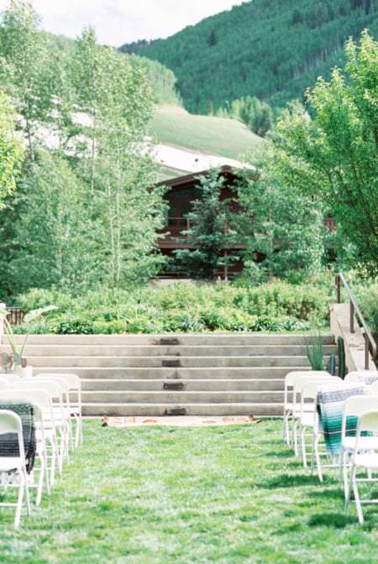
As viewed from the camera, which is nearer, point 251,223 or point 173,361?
point 173,361

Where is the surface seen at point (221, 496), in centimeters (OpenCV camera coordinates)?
(25, 169, 665)

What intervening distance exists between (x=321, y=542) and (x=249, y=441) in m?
5.08

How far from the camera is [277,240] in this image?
29719 millimetres

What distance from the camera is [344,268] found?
27.6 m

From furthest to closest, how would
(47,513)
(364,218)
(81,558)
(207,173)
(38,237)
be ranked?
(207,173), (38,237), (364,218), (47,513), (81,558)

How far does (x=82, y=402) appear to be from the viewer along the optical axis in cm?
1344

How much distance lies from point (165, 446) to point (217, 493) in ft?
10.8

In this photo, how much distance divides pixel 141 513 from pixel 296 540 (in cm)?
136

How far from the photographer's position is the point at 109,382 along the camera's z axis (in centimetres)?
1385

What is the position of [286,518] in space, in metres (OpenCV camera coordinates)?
(0.66, 1.61, 5.75)

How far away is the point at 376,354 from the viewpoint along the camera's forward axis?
488 inches

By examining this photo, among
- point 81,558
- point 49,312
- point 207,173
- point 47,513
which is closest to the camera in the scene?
point 81,558

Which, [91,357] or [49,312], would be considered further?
[49,312]

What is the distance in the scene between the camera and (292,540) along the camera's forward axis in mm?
5176

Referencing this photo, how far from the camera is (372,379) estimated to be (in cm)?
802

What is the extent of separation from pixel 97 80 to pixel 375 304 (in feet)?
62.7

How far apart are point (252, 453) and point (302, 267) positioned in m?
20.6

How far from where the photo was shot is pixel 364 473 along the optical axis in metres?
7.38

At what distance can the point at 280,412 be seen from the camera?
42.3 feet

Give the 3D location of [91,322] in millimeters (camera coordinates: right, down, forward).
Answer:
(-1870, 785, 16328)

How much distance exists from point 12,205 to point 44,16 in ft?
25.1

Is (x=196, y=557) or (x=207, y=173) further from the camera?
(x=207, y=173)
